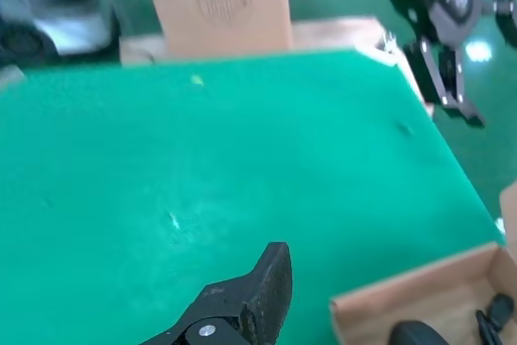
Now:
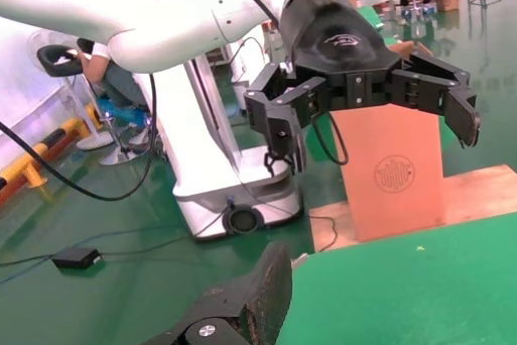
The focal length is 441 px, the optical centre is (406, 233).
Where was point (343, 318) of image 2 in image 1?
[50, 161]
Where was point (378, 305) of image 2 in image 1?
[113, 147]
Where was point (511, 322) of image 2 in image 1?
[292, 181]
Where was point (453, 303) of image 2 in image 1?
[221, 152]
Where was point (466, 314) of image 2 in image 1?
[235, 167]
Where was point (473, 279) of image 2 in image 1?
[258, 126]
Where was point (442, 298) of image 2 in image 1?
[209, 145]
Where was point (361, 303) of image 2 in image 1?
[87, 143]
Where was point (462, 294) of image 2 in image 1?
[238, 142]
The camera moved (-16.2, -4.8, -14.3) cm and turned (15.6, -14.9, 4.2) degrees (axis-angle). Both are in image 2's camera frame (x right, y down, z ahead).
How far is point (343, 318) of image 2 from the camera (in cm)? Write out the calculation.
In image 1: (50, 161)
Lens distortion: small
With the camera's turn undone = (50, 161) rotated by (-15.6, 14.9, -4.2) degrees = (210, 303)
Shift in x = 210 − 343 = -133 px
Pixels from centre = 210 − 406 = -196 px
Depth = (focal length × move right − pixels from centre × move ahead) / shift = (441 × (-16.2) − (-196) × (-14.3)) / (-133) = (-7144.2 − 2802.8) / (-133) = -9947 / (-133) = 74.8 cm
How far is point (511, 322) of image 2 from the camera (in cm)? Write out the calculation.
In image 1: (292, 181)
Lens distortion: small
With the camera's turn undone = (292, 181) rotated by (-15.6, 14.9, -4.2) degrees = (410, 306)
Shift in x = 410 − 511 = -101 px
Pixels from centre = 410 − 406 = 4 px
Depth = (focal length × move right − pixels from centre × move ahead) / shift = (441 × (-16.2) − 4 × (-14.3)) / (-101) = (-7144.2 − (-57.2)) / (-101) = -7087 / (-101) = 70.2 cm
